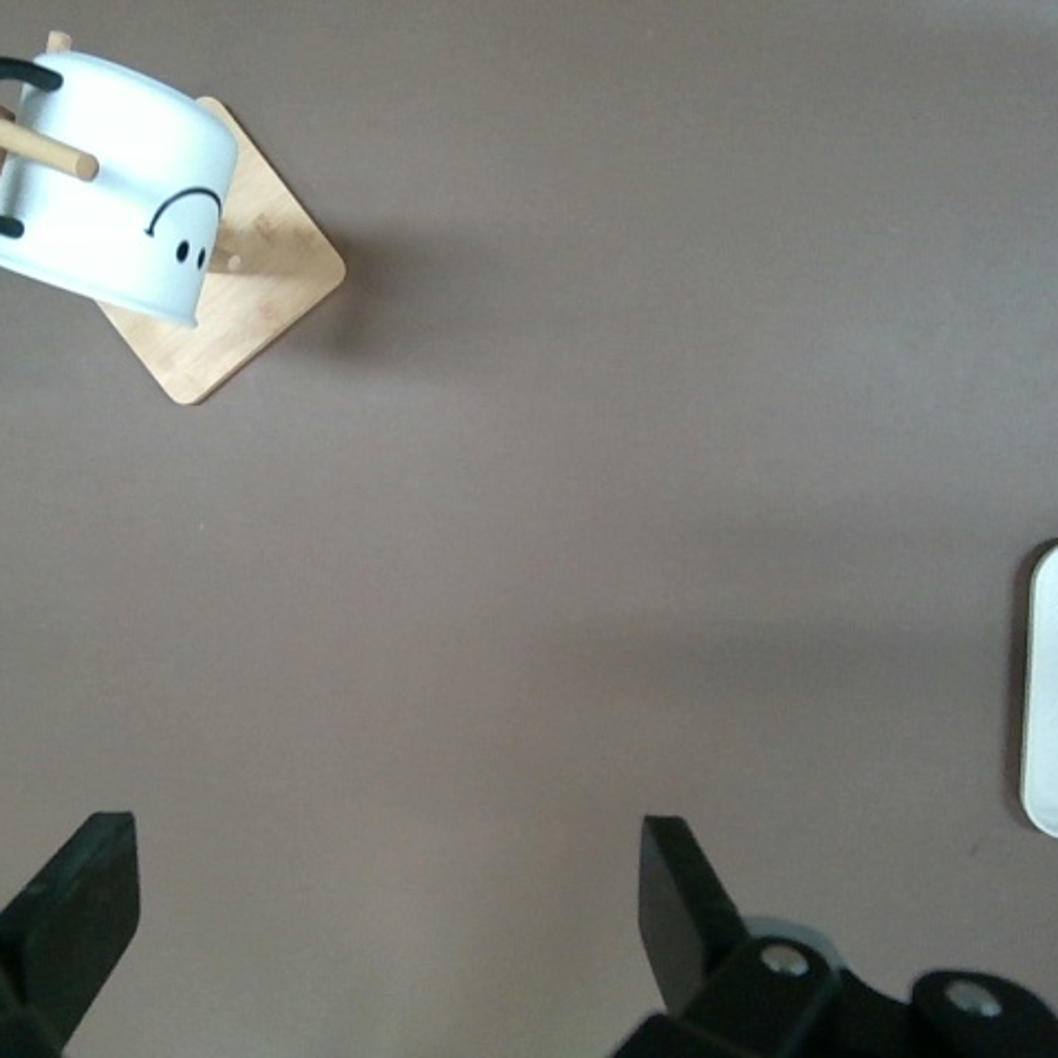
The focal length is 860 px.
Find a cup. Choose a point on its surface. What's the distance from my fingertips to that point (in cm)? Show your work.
Where the fingertips would meet: pixel (389, 861), depth ≈ 16.4 cm
Cup: pixel (124, 236), depth ≈ 33.4 cm
Forward = object depth − fingertip depth = 33.4 − 16.4 = 17.0 cm
Right of the fingertips ≈ -11.5 cm
Down from the fingertips ≈ -18.1 cm
Distance = √(forward² + right² + down²) = √(17.0² + (-11.5)² + (-18.1)²) = 27.4 cm
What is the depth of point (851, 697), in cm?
62.4
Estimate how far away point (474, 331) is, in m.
0.614
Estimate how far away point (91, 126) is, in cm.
32.1
